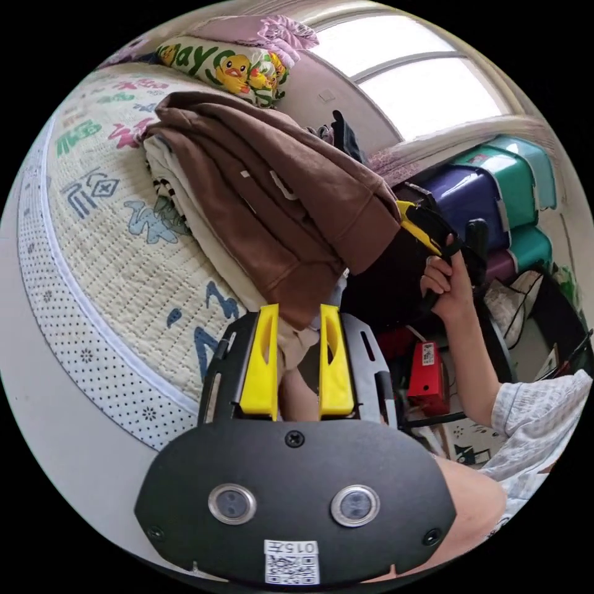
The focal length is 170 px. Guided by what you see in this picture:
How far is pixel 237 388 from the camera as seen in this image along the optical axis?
0.066m

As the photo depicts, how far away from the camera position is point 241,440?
4.4 cm

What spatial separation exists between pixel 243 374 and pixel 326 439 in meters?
0.045

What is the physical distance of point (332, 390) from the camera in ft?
0.218

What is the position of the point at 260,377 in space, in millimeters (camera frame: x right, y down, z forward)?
(-17, 33, 72)

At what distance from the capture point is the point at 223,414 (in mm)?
56

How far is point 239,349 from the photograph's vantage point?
0.274 ft

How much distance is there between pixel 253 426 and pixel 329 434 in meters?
0.025

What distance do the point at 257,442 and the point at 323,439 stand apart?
0.069ft

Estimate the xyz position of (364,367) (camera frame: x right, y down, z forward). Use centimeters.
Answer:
(3.1, 3.1, 7.5)

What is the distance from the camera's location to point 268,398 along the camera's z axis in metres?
0.064

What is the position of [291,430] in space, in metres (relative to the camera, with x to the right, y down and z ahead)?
(-0.002, 0.042, 0.048)

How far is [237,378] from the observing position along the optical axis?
70 mm

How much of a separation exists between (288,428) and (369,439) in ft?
0.090

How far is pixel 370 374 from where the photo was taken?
0.072m

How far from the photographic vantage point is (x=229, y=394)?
6.3cm
